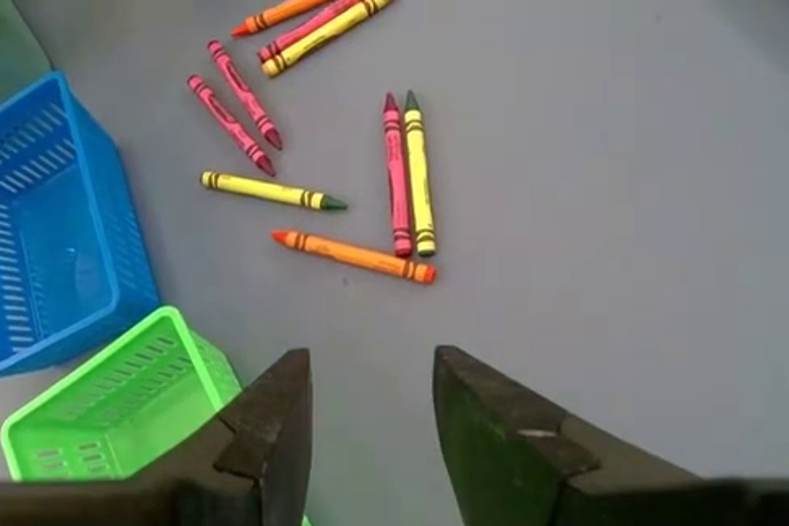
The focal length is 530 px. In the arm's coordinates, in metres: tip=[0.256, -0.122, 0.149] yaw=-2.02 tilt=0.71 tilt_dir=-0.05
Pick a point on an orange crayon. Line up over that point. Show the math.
Orange crayon: pixel (382, 262)
Spot straight below the gripper: (448, 417)
Gap right in the image ≈ -0.027 m
Gap up in the image ≈ 0.076 m
Image right, in the arm's axes = (cos(yaw), sin(yaw)) = (cos(-2.02), sin(-2.02)) = (-0.434, -0.901)
Image up, in the arm's axes = (-sin(yaw), cos(yaw)) = (0.901, -0.434)
Move = gap right × image right + gap up × image up = -0.027 × (-0.434, -0.901) + 0.076 × (0.901, -0.434) = (0.080, -0.009) m
New position = tip + move = (0.256, -0.122) + (0.080, -0.009) = (0.336, -0.131) m
Distance to move = √(0.080² + (-0.009)²) = 0.081 m
Lined up to begin with (within 0.02 m)? 0.081 ≥ 0.02, so no
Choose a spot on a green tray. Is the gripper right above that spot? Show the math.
Green tray: pixel (130, 405)
Spot straight below the gripper: (448, 417)
Gap right in the image ≈ -0.171 m
Gap up in the image ≈ 0.010 m
Image right, in the arm's axes = (cos(yaw), sin(yaw)) = (cos(-2.02), sin(-2.02)) = (-0.434, -0.901)
Image up, in the arm's axes = (-sin(yaw), cos(yaw)) = (0.901, -0.434)
Move = gap right × image right + gap up × image up = -0.171 × (-0.434, -0.901) + 0.010 × (0.901, -0.434) = (0.083, 0.150) m
New position = tip + move = (0.256, -0.122) + (0.083, 0.150) = (0.339, 0.028) m
Distance to move = √(0.083² + 0.150²) = 0.171 m
Lined up (within 0.02 m)? 0.171 ≥ 0.02, so no
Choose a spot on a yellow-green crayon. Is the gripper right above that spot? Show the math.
Yellow-green crayon: pixel (219, 181)
Spot straight below the gripper: (448, 417)
Gap right in the image ≈ -0.118 m
Gap up in the image ≈ 0.134 m
Image right, in the arm's axes = (cos(yaw), sin(yaw)) = (cos(-2.02), sin(-2.02)) = (-0.434, -0.901)
Image up, in the arm's axes = (-sin(yaw), cos(yaw)) = (0.901, -0.434)
Move = gap right × image right + gap up × image up = -0.118 × (-0.434, -0.901) + 0.134 × (0.901, -0.434) = (0.172, 0.048) m
New position = tip + move = (0.256, -0.122) + (0.172, 0.048) = (0.428, -0.074) m
Distance to move = √(0.172² + 0.048²) = 0.179 m
Lined up (within 0.02 m)? 0.179 ≥ 0.02, so no
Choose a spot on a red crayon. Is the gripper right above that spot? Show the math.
Red crayon: pixel (228, 120)
Spot straight below the gripper: (448, 417)
Gap right in the image ≈ -0.114 m
Gap up in the image ≈ 0.173 m
Image right, in the arm's axes = (cos(yaw), sin(yaw)) = (cos(-2.02), sin(-2.02)) = (-0.434, -0.901)
Image up, in the arm's axes = (-sin(yaw), cos(yaw)) = (0.901, -0.434)
Move = gap right × image right + gap up × image up = -0.114 × (-0.434, -0.901) + 0.173 × (0.901, -0.434) = (0.205, 0.028) m
New position = tip + move = (0.256, -0.122) + (0.205, 0.028) = (0.461, -0.094) m
Distance to move = √(0.205² + 0.028²) = 0.207 m
Lined up (within 0.02 m)? 0.207 ≥ 0.02, so no
